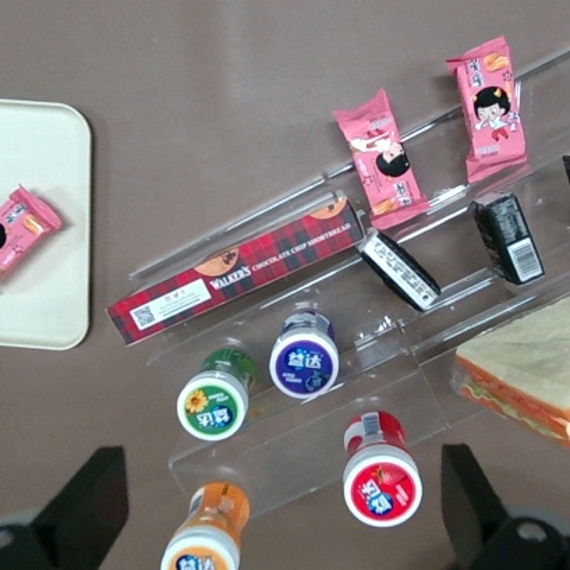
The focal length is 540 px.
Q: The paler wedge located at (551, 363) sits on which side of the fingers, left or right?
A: The answer is right.
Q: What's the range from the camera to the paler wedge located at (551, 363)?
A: Close to 0.369 m.
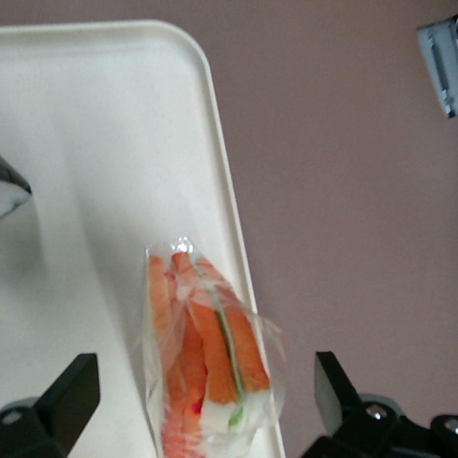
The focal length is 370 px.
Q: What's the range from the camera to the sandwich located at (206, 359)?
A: Close to 0.148 m.
